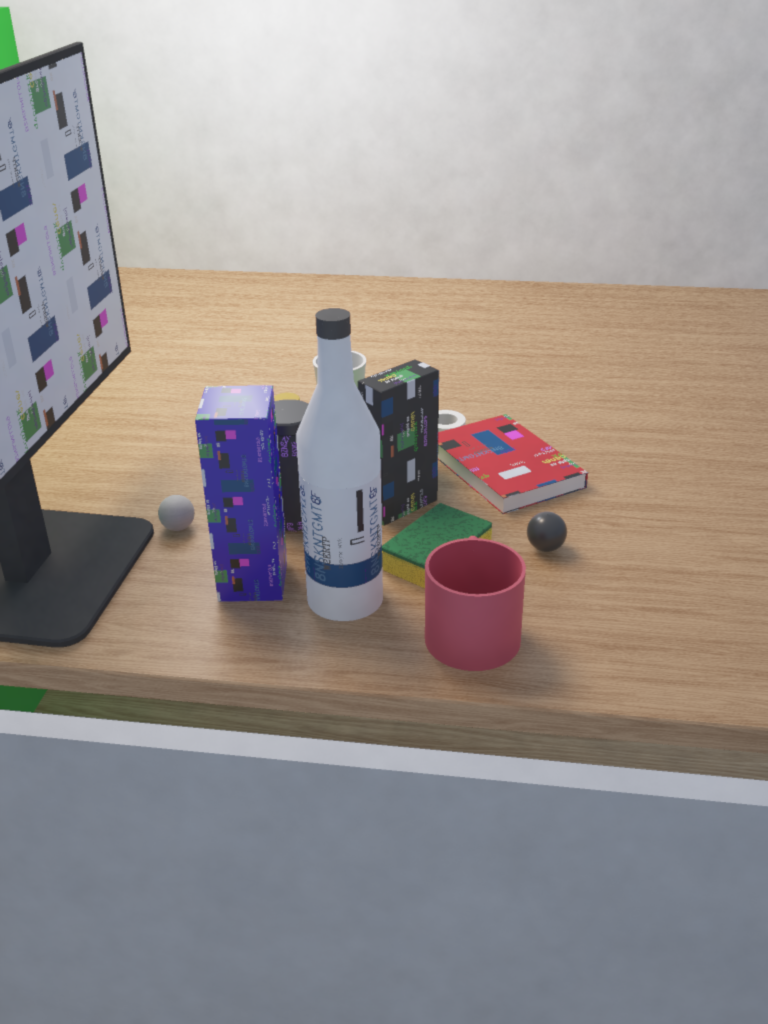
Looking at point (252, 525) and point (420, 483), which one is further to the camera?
point (420, 483)

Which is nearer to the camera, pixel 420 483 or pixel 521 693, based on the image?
pixel 521 693

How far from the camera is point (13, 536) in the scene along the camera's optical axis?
3.390 ft

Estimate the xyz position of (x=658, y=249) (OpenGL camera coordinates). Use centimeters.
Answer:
(46.0, 43.9, -174.9)

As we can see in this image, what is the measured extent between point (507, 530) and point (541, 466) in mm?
115

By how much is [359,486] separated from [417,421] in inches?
8.13

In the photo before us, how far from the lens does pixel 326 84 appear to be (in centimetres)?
168.5

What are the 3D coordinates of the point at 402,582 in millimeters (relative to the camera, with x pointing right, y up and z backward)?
(19, -72, -1071)

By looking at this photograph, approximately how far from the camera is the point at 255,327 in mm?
1652

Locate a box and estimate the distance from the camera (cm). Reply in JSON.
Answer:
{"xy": [405, 435], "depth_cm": 112.3}

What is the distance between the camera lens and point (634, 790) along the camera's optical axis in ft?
2.028

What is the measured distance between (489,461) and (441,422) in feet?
0.463

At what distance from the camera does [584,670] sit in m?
0.952

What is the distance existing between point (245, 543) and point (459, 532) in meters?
0.228

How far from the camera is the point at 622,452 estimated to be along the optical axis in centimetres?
129.3

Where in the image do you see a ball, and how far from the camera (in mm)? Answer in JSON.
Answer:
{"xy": [176, 512], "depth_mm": 1134}

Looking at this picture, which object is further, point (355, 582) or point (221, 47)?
point (221, 47)

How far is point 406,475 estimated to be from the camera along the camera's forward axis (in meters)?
1.150

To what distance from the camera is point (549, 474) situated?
1.208 metres
